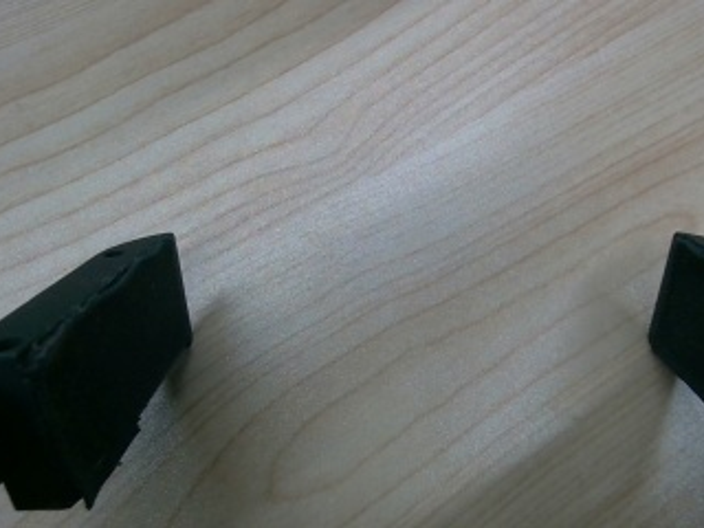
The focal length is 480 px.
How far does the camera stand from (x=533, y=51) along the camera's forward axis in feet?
0.413

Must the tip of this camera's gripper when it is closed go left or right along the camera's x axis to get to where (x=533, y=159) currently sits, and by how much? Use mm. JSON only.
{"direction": "right", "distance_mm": 26}

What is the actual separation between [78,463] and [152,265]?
30 mm

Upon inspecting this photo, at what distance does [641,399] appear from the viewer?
9.1 centimetres

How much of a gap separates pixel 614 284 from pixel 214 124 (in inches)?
4.04

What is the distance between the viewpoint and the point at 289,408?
0.096 m

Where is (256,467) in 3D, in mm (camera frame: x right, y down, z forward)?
(-18, 39, 92)

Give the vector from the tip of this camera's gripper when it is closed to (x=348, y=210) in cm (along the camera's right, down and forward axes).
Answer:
(-1.9, -1.5, 0.1)

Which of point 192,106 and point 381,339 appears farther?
point 192,106

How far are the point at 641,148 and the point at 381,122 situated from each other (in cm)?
6.5

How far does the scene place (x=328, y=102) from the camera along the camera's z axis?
4.84 inches

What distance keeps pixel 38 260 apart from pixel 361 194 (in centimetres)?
7.4

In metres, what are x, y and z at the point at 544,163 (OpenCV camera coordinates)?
(0.047, -0.024, 0.113)

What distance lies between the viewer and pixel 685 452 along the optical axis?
0.285 ft

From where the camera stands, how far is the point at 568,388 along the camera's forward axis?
9.3 centimetres

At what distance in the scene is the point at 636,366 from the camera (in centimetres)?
9.4

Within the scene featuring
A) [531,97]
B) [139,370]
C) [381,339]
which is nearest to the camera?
[139,370]

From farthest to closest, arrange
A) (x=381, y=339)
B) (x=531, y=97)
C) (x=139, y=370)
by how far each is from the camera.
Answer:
(x=531, y=97)
(x=381, y=339)
(x=139, y=370)

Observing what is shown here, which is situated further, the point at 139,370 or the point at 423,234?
the point at 423,234

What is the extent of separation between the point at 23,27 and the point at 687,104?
0.180m

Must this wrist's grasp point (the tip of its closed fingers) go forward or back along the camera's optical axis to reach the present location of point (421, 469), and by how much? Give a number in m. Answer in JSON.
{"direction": "back", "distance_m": 0.021}

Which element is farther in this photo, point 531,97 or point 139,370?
point 531,97

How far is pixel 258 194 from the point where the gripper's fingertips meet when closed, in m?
0.044

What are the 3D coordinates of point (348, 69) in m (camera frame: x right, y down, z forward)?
(-0.001, -0.051, 0.126)

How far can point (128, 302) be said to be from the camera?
73mm

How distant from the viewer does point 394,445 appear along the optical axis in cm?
9.2

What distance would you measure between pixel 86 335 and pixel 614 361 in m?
0.094
